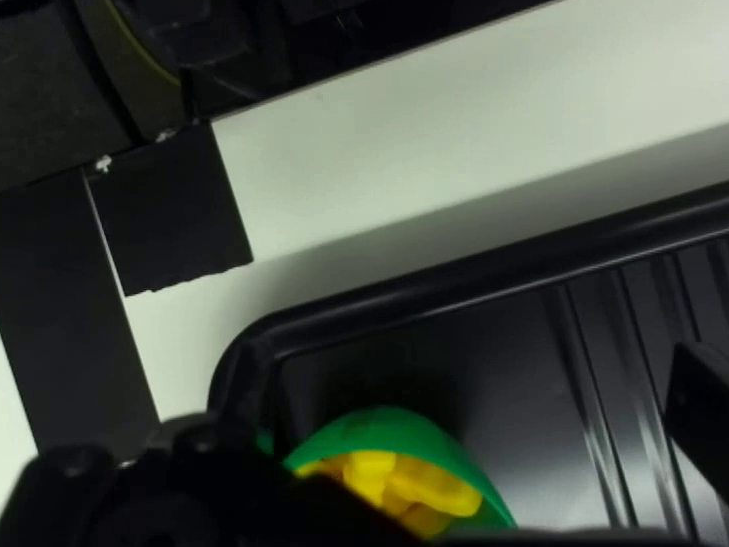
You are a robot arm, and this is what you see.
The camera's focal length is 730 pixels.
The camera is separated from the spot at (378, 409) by 9.3 inches.
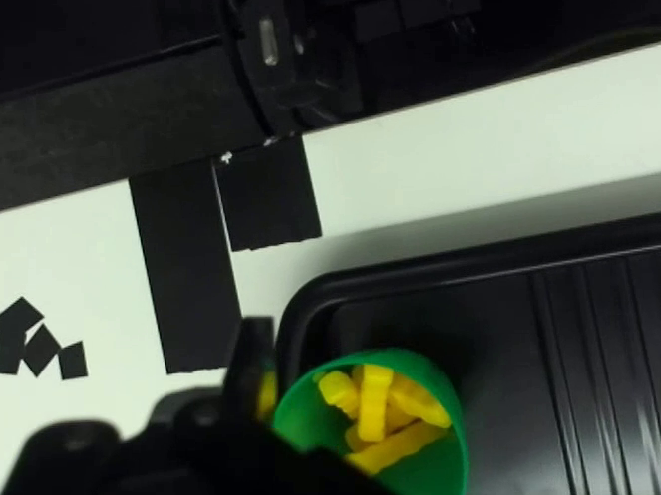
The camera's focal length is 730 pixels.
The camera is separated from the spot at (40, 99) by 53.7 inches.
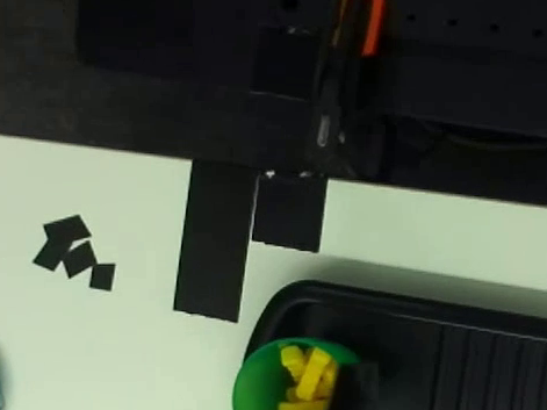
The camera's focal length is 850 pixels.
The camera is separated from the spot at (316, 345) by 20.1 inches.
